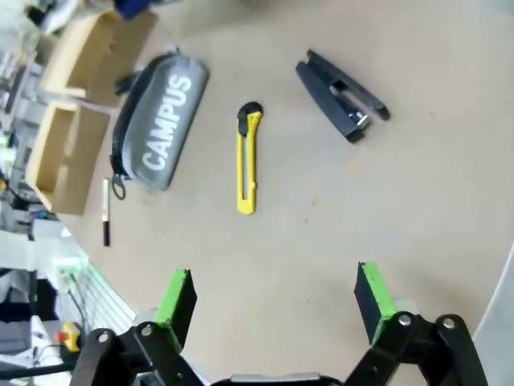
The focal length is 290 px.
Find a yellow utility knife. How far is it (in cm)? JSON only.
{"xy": [250, 157], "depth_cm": 36.2}
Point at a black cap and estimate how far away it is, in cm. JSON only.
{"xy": [107, 234], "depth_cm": 52.0}
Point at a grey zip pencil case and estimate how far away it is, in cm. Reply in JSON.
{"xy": [156, 121], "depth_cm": 42.3}
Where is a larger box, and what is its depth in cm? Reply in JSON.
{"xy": [69, 157], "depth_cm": 52.6}
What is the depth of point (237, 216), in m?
0.37
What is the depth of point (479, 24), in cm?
23.1
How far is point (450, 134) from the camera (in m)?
0.25
